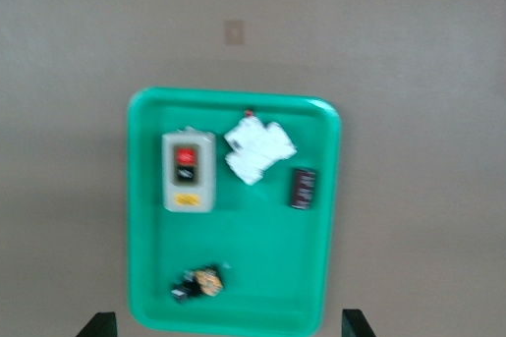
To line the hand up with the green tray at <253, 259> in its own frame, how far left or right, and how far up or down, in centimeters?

right 0.6 cm; down 8.9 cm

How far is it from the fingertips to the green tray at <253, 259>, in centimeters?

37.2 cm

